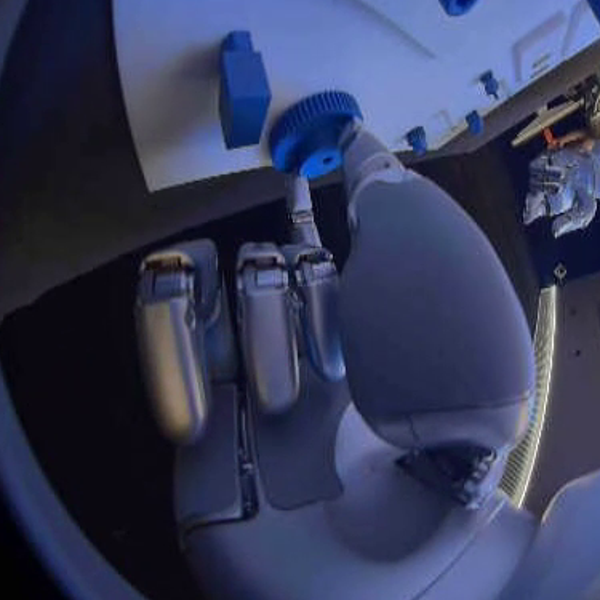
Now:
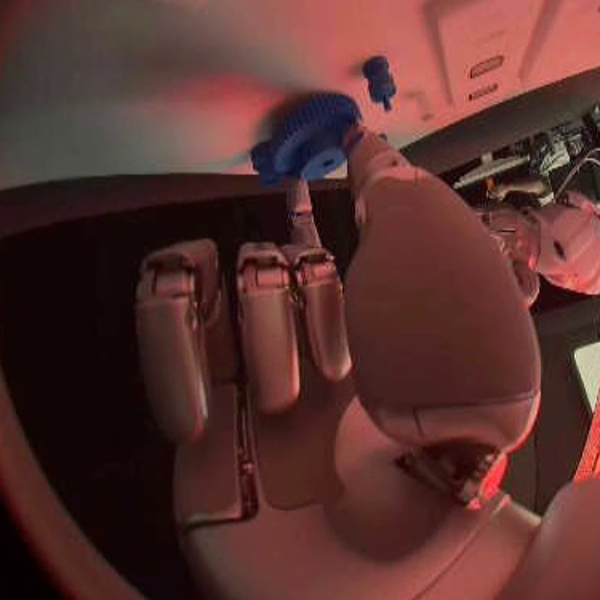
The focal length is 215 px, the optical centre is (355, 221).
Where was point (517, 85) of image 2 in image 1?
[560, 58]
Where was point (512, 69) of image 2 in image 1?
[554, 55]
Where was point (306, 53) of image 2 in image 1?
[459, 77]
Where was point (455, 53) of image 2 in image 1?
[524, 62]
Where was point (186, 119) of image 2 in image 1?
[391, 116]
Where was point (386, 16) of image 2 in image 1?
[495, 56]
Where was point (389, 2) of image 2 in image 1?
[498, 50]
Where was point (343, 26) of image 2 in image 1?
[477, 64]
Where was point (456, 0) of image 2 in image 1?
[526, 42]
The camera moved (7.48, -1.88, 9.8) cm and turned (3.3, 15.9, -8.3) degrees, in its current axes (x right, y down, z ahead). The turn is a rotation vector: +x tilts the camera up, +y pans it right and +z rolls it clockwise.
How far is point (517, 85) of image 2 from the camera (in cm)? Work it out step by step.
In image 1: (560, 58)
Lens distortion: too large to triangulate
Depth ≈ 14.8 cm
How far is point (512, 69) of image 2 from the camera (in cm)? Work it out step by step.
In image 1: (554, 55)
Lens distortion: too large to triangulate
Depth ≈ 11.8 cm
